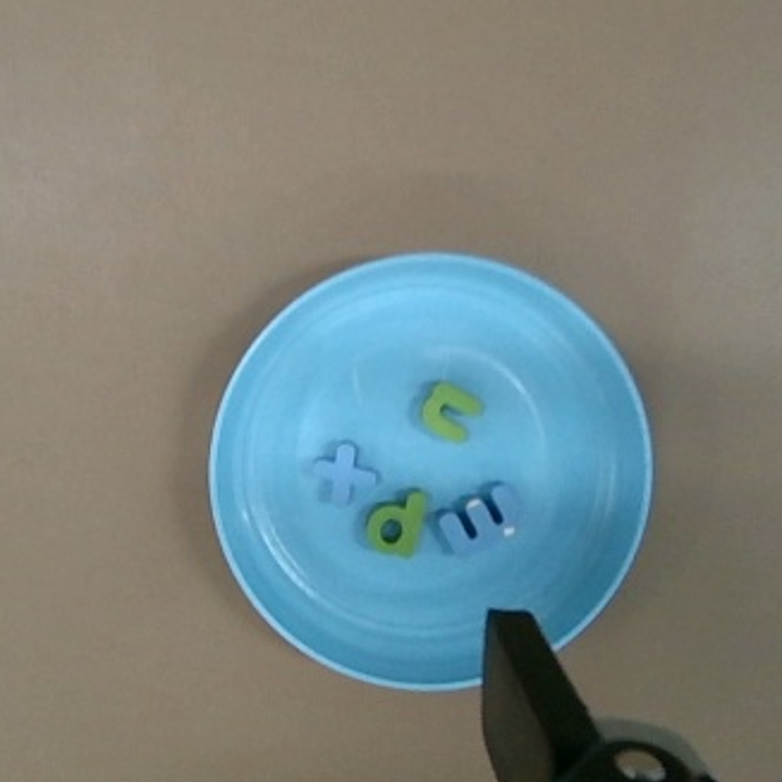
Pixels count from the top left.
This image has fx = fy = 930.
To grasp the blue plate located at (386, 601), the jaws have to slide right.
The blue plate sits 0.440 m from the camera.
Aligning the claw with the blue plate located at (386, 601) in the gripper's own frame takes 0.066 m to the right and 0.099 m down.
